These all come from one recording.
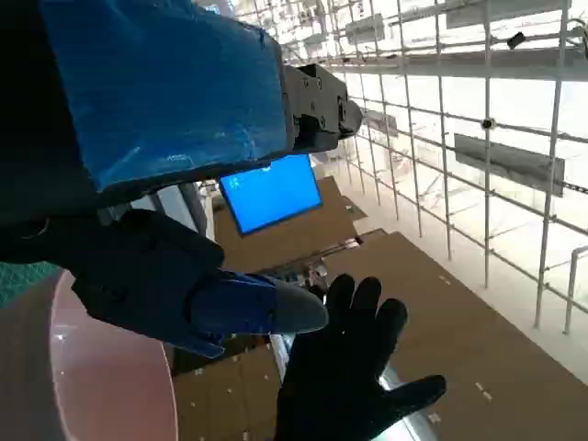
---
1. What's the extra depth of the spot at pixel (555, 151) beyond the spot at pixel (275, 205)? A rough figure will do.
Around 1.2m
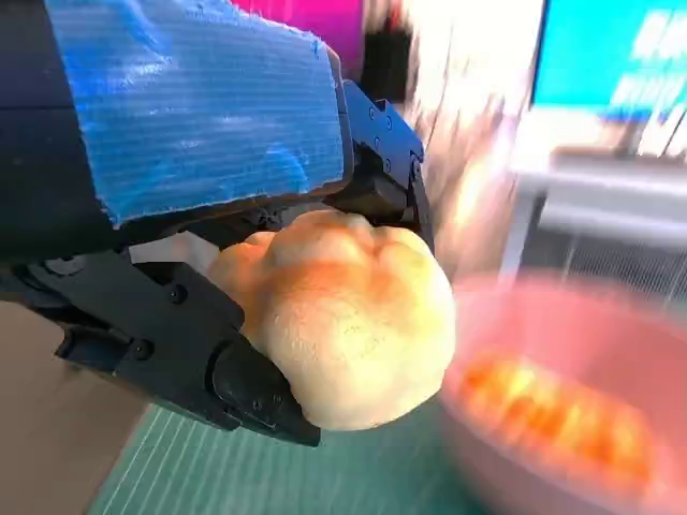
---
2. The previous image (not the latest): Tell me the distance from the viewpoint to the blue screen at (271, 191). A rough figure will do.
Around 1.4m
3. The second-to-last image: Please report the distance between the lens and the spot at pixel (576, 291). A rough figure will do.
Around 2.7m
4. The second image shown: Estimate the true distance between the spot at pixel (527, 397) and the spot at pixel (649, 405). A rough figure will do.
Around 0.1m
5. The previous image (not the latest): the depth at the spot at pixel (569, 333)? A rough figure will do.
Around 2.7m
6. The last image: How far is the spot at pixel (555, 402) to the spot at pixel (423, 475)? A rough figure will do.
Around 0.1m
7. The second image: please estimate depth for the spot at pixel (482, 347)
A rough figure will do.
Around 0.3m
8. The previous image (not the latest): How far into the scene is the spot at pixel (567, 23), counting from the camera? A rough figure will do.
Around 2.2m
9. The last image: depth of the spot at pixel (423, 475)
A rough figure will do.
Around 0.3m
